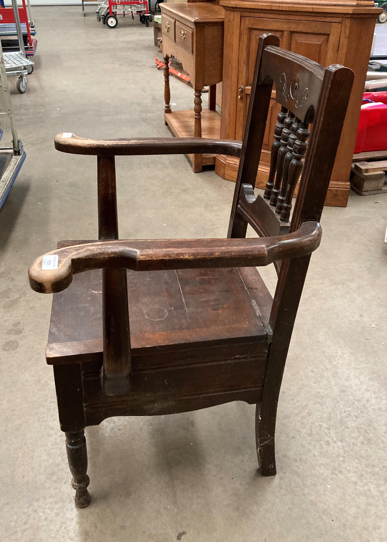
Q1. How much distance lies between the turned front leg @ (198,129) and the wooden chair seat @ (169,337), point to point? Round it.
A1. Around 2.0 m.

Q2. Please estimate the real-world length of the chair arm @ (171,254), taking its longest visible dimension. Round it.
A2. Around 0.5 m.

Q3. How do the turned front leg @ (198,129) and the chair arm @ (171,254) compare, which is closer to the camera?
A3. The chair arm.

